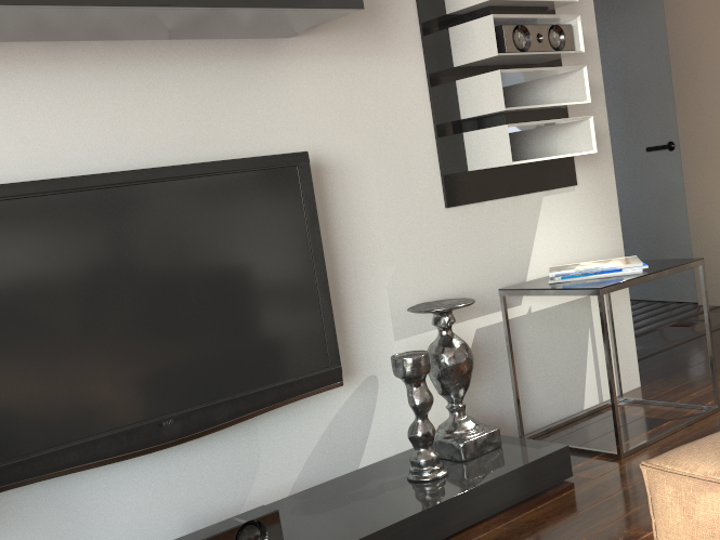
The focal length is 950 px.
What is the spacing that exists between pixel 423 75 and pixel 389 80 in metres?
0.16

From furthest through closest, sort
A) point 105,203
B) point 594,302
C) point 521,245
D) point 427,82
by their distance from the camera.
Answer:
point 594,302 → point 521,245 → point 427,82 → point 105,203

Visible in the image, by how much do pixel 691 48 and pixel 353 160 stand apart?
10.3ft

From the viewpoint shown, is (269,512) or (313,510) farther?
(313,510)

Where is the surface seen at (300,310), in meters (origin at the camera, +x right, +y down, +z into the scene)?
(-0.17, 0.11, 2.73)

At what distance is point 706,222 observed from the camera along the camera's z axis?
5.45 m

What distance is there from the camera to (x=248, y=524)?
7.89 ft

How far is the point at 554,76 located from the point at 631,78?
8.43 feet

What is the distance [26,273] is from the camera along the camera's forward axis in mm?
2276

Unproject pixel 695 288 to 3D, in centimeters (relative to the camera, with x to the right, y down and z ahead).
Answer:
(204, 11, 566)

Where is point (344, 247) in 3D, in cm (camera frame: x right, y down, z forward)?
(-5, -7, 300)

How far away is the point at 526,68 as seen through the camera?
3200 mm

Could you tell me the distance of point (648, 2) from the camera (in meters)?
5.62

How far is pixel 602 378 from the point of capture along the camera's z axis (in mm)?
3754

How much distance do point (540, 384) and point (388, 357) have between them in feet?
2.45

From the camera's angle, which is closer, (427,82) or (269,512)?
(269,512)

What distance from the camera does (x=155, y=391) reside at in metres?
2.46

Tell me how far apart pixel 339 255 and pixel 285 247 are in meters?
0.32

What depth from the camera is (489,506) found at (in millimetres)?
2685

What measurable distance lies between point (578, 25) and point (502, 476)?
166 centimetres

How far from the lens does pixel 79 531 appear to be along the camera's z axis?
8.11 feet

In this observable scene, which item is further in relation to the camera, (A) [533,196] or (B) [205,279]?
(A) [533,196]

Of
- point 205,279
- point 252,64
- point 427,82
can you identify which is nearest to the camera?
point 205,279
